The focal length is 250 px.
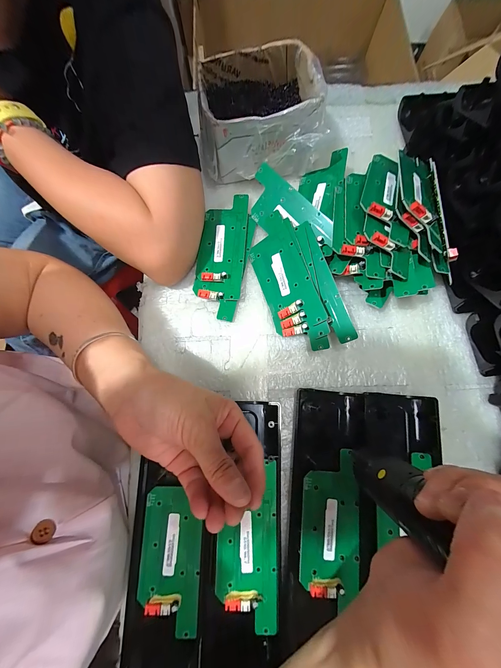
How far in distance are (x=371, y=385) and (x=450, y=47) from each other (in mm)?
1897

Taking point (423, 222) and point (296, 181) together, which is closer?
point (423, 222)

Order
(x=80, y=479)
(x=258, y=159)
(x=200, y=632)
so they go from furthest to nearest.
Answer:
(x=258, y=159) → (x=200, y=632) → (x=80, y=479)

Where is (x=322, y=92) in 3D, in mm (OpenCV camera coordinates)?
(77, -258, 264)

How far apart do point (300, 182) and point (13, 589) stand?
413mm

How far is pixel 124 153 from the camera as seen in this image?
1.155 feet

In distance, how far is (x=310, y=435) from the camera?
257 millimetres

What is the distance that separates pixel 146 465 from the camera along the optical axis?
9.75 inches

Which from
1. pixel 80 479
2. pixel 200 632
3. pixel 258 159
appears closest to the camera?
pixel 80 479

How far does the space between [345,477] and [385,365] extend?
0.122 m

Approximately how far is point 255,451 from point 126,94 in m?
0.380

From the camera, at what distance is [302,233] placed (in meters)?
0.276

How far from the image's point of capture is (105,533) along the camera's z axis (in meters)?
0.172

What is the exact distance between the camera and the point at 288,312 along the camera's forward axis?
10.33 inches

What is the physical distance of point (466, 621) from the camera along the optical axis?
0.231 ft

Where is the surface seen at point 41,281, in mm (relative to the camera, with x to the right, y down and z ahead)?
(-205, -52, 243)

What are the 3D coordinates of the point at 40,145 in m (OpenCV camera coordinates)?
(-0.192, -0.172, 0.227)

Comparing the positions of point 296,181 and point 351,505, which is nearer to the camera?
point 351,505

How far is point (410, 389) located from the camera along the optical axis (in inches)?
10.46

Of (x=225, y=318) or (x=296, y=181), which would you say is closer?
(x=225, y=318)

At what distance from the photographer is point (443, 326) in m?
0.280

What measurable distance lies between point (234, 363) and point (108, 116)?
1.103 ft

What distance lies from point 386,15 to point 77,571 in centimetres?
171.1
